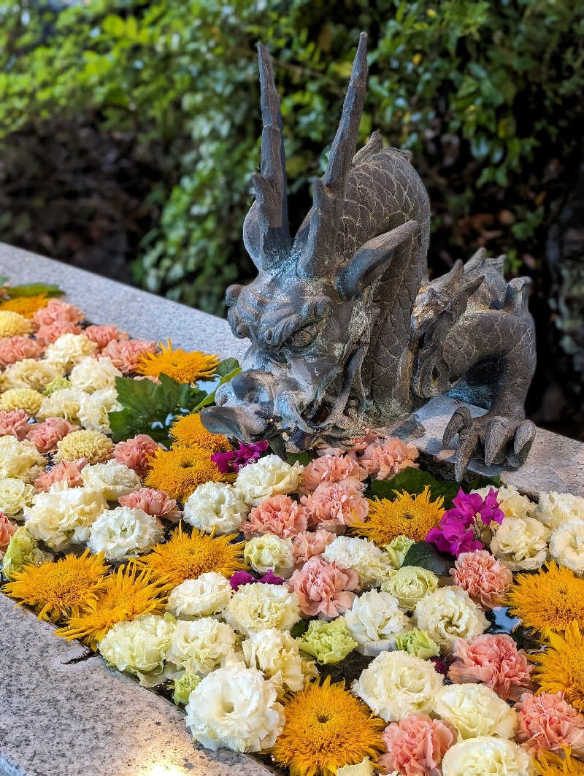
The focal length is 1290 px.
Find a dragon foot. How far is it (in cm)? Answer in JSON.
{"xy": [488, 439], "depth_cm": 117.9}
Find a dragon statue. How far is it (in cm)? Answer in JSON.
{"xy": [369, 306], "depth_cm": 104.6}
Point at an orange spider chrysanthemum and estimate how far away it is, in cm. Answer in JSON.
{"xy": [116, 605], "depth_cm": 101.9}
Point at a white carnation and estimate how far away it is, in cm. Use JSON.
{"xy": [235, 711], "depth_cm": 90.5}
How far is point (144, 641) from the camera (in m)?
0.969
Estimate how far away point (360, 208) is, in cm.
104.3
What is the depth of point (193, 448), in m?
1.223
